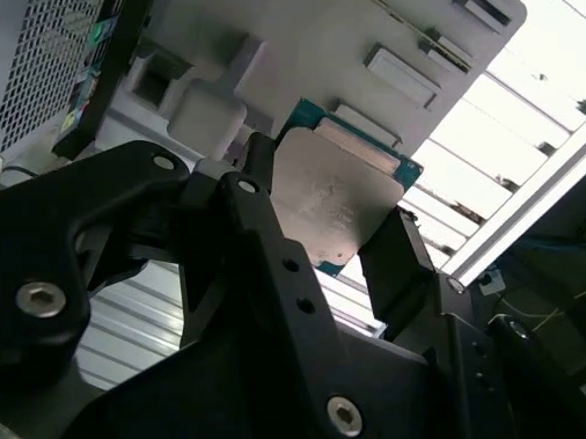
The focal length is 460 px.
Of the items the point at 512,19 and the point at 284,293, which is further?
the point at 512,19

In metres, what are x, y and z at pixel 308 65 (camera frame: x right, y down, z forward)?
(0.011, -0.112, 0.330)

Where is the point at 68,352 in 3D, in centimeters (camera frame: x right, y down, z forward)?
(-3.0, 1.8, 6.1)

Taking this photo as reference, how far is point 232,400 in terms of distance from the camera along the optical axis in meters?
0.07

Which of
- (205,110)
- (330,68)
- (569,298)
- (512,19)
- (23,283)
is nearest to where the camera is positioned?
(23,283)

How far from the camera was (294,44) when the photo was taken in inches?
12.70

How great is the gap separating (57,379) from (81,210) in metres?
0.03

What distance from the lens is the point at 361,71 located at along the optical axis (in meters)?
0.33

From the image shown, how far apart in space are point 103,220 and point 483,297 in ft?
5.10

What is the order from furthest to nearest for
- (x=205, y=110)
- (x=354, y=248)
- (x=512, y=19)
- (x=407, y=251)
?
(x=512, y=19), (x=205, y=110), (x=354, y=248), (x=407, y=251)

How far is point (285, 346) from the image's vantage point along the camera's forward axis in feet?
0.22

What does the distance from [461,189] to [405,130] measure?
7.8cm

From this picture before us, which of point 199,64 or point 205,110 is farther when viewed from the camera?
point 199,64

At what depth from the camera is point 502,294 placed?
4.796 ft

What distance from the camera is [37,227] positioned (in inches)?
2.81

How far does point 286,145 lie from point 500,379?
0.08 metres

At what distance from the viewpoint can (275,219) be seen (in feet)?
0.33

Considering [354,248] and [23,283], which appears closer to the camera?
[23,283]

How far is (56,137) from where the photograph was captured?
0.32 m

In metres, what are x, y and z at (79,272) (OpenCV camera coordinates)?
(-0.032, 0.008, 0.069)

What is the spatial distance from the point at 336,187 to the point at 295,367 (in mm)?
85

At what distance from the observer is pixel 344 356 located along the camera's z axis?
0.07 metres

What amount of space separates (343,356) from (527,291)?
5.166ft
